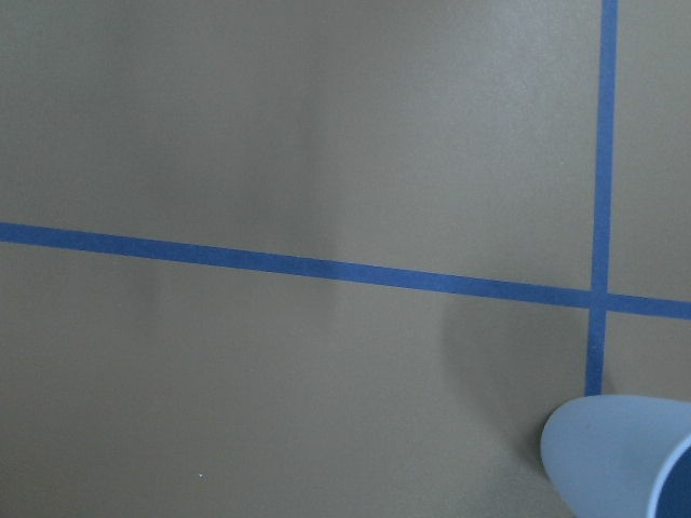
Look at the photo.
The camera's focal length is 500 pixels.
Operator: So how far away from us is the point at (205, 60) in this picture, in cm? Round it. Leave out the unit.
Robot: 28
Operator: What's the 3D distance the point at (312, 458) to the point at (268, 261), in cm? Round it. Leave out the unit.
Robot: 11
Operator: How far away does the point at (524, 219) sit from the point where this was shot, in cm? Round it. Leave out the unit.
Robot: 28
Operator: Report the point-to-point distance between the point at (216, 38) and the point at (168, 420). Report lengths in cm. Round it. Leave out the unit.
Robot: 21
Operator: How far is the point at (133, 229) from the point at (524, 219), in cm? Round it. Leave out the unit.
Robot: 21
